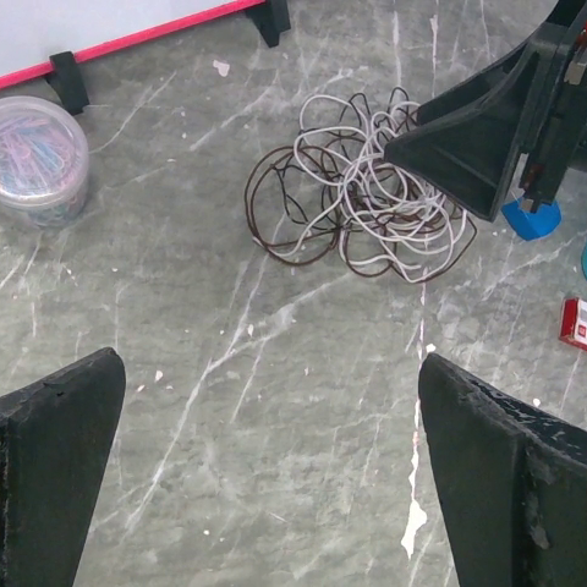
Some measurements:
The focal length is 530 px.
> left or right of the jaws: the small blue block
right
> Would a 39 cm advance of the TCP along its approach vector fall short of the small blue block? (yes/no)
No
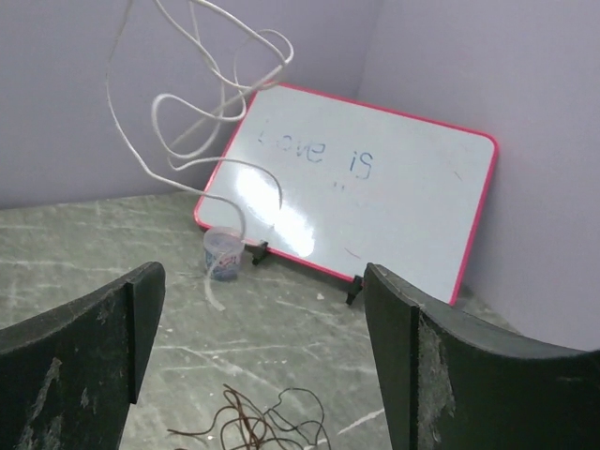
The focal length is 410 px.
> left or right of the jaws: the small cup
left
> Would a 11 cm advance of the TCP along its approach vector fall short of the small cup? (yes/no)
Yes
